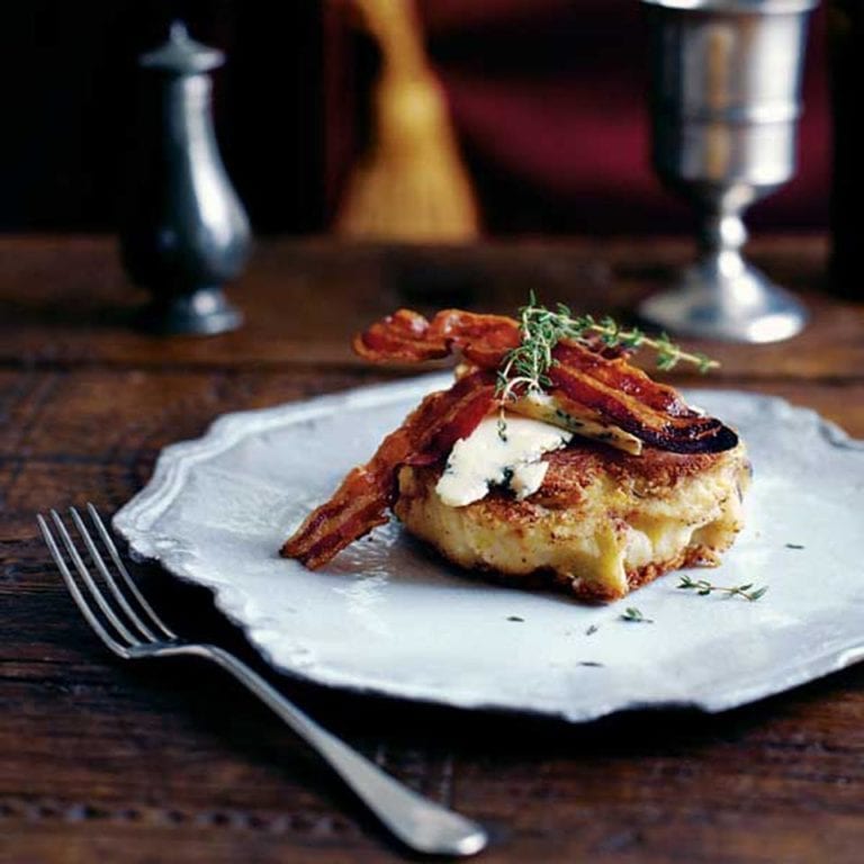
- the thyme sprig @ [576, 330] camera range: 66.2 cm
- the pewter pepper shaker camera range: 87.4 cm
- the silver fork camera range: 58.4 cm
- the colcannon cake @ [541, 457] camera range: 61.0 cm
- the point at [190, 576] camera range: 59.1 cm
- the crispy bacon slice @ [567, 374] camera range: 61.8 cm
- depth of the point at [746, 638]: 56.9 cm
